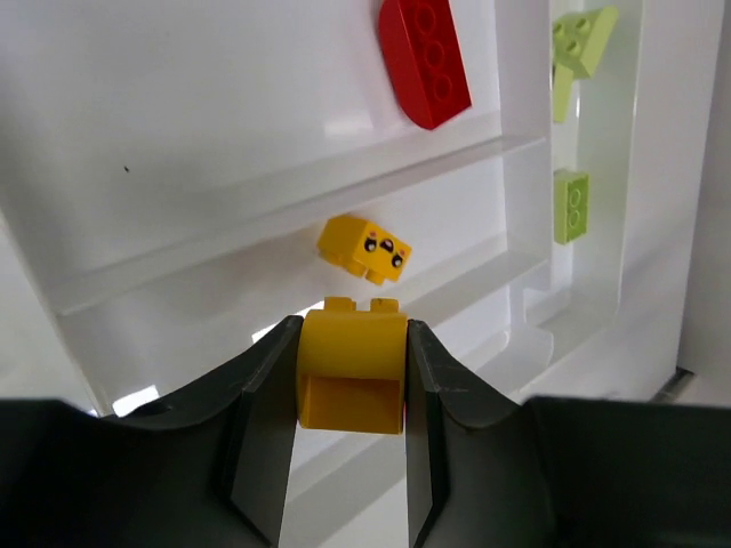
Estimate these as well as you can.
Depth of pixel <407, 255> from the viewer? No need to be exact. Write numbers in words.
twenty-two centimetres

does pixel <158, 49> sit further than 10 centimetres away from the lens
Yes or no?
yes

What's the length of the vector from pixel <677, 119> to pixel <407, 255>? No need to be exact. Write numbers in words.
forty-one centimetres

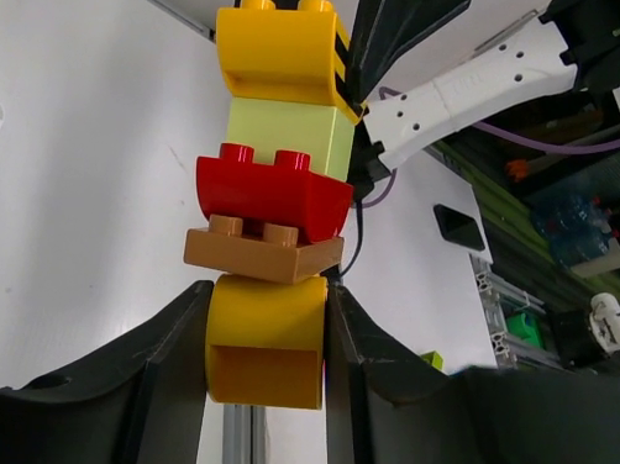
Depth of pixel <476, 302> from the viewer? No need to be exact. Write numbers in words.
eighty-eight centimetres

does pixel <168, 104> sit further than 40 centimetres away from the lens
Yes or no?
yes

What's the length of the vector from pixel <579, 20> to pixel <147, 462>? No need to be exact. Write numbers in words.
fifty-one centimetres

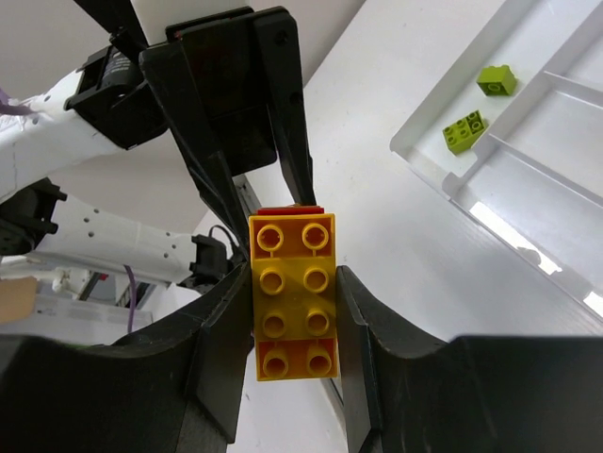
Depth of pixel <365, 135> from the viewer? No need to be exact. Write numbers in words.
sixty centimetres

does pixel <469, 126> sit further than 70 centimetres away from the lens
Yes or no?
no

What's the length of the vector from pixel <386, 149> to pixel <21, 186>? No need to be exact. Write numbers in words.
forty-five centimetres

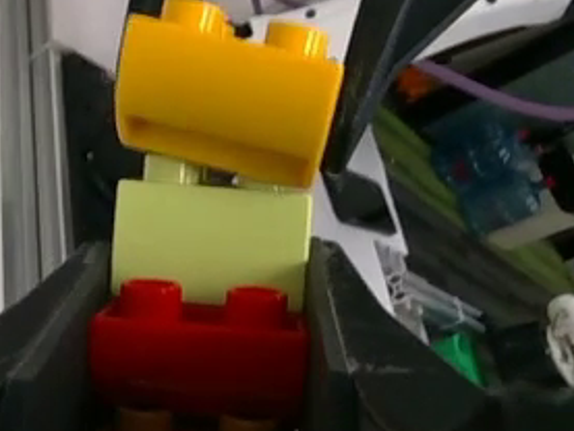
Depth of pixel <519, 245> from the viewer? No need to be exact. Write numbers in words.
five hundred thirty centimetres

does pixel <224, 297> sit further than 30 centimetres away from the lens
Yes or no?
no

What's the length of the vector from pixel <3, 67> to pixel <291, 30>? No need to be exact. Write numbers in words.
forty-eight centimetres

